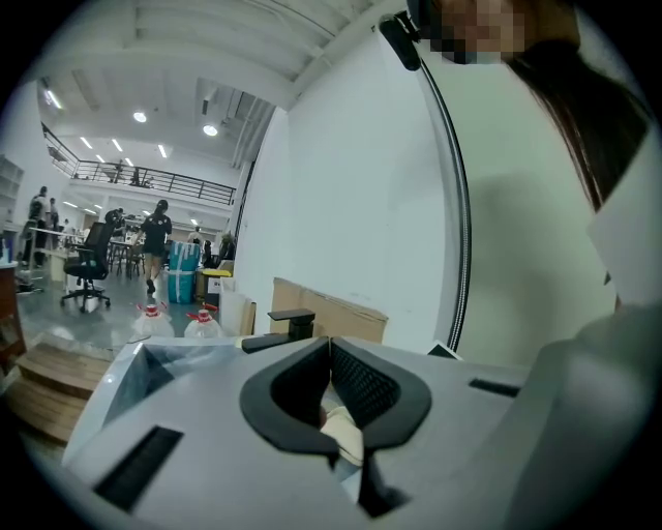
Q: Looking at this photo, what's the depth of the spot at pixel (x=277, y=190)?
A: The spot at pixel (x=277, y=190) sits about 98.2 cm away.
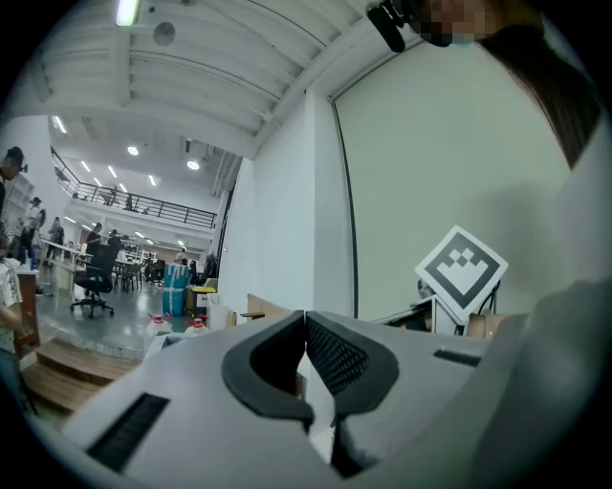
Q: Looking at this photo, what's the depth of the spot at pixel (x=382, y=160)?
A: The spot at pixel (x=382, y=160) sits about 60.4 cm away.
